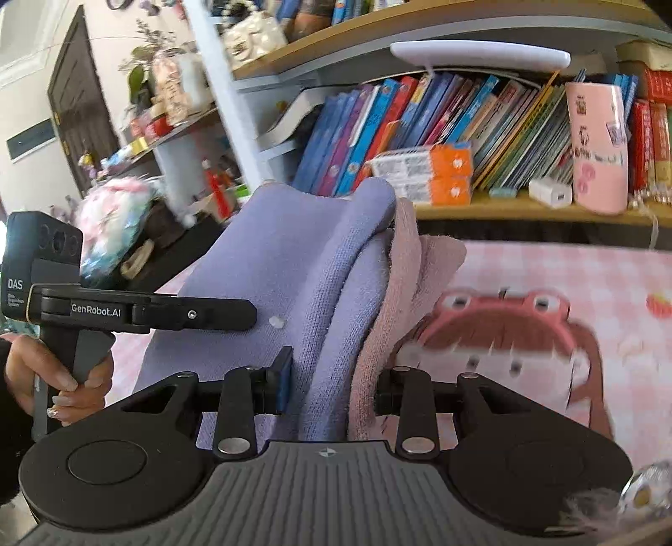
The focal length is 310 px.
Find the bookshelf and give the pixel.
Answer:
(504, 210)

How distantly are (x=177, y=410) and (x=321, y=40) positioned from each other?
0.478 meters

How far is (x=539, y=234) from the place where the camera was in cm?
36.5

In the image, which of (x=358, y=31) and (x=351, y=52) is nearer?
(x=358, y=31)

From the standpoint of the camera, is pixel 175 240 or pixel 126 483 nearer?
pixel 126 483

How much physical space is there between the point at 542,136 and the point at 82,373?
56.0 centimetres

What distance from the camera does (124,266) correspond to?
624 mm

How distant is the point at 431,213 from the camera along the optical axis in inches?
17.14

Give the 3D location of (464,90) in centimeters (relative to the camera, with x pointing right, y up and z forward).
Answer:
(20.1, 27.1, 35.8)

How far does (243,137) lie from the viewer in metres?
0.504

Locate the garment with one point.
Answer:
(294,261)

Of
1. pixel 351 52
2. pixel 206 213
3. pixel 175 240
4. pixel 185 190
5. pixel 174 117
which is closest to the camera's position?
pixel 351 52

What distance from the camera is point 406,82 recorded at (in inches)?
15.85

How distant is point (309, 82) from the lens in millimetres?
651

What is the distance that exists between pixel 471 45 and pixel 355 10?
0.230 meters

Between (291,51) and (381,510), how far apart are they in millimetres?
523

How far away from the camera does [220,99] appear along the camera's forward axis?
0.474 m

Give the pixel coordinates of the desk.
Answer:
(609, 269)

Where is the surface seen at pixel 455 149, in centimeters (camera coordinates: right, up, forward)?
(17.9, 17.9, 37.9)

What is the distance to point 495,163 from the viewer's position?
39.5 centimetres
